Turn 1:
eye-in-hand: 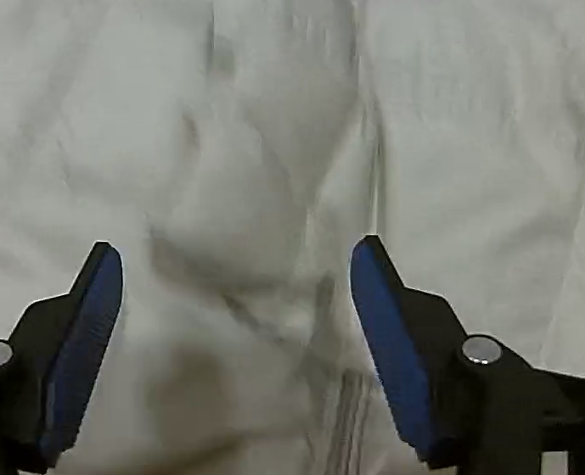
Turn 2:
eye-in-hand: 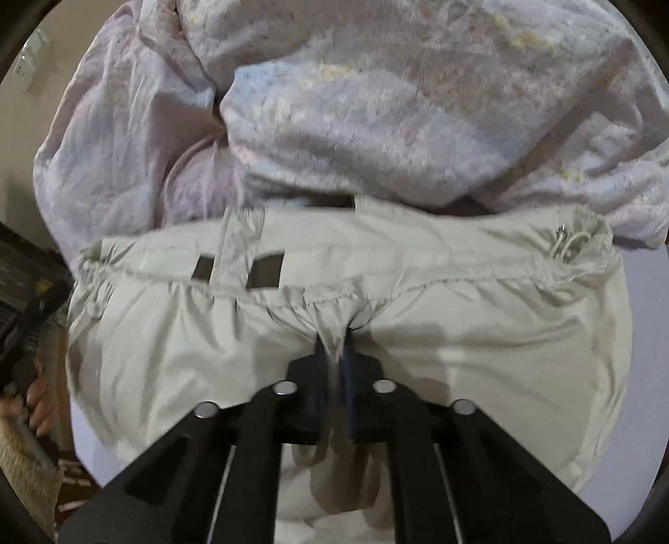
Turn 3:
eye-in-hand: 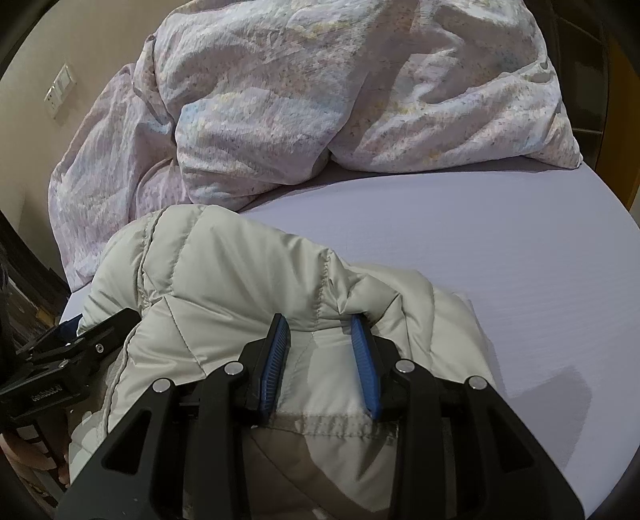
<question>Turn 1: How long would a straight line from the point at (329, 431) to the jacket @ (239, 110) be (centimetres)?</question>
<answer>12.2 centimetres</answer>
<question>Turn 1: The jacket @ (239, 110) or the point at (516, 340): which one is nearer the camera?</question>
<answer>The point at (516, 340)</answer>
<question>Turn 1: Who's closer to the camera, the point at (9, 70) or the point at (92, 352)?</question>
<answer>The point at (92, 352)</answer>
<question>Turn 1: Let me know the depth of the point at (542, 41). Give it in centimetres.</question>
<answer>20.7 centimetres</answer>
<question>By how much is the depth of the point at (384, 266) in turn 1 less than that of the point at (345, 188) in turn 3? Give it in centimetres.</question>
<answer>16.6 centimetres</answer>
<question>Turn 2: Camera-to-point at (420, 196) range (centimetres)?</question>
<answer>20.4 centimetres</answer>
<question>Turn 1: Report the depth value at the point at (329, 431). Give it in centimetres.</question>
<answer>14.8 centimetres</answer>
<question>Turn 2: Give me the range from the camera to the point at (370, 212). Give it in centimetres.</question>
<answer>17.0 centimetres</answer>
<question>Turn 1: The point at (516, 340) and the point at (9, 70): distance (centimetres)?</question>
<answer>23.7 centimetres</answer>
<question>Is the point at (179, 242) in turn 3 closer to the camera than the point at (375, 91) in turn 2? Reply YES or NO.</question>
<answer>YES</answer>
